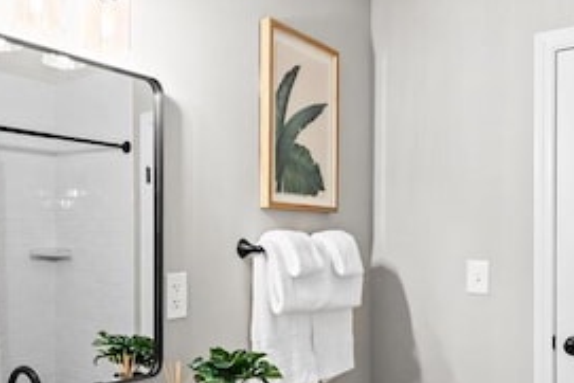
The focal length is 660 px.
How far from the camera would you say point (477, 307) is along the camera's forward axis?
2.33 metres

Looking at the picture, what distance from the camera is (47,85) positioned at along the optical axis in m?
1.38

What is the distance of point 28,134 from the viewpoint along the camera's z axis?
4.40 ft

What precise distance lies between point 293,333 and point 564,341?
0.89 m

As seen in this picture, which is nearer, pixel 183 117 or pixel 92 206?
pixel 92 206

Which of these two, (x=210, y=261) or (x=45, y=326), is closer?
(x=45, y=326)

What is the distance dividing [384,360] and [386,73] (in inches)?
43.0

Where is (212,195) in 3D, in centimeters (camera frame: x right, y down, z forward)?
(-21, 2, 182)

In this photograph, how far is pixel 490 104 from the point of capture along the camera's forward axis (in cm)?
236

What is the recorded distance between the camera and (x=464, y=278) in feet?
7.74

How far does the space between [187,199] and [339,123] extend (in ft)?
2.76

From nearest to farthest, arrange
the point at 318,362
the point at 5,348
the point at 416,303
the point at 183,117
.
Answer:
the point at 5,348 < the point at 183,117 < the point at 318,362 < the point at 416,303

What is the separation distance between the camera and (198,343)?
1.74 m

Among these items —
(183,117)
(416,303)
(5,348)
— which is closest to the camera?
(5,348)

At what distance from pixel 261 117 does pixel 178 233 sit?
0.49 m

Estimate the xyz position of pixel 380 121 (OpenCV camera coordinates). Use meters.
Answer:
(0.35, -0.26, 2.60)

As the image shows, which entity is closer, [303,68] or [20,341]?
[20,341]

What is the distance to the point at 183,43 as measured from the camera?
1.75 m

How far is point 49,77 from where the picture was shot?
1.38 m

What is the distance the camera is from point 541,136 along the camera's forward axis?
2.24 metres

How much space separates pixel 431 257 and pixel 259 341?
84cm

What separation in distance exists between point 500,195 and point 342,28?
31.9 inches

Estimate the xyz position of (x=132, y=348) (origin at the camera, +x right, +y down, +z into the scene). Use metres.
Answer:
(-0.37, 0.38, 1.54)
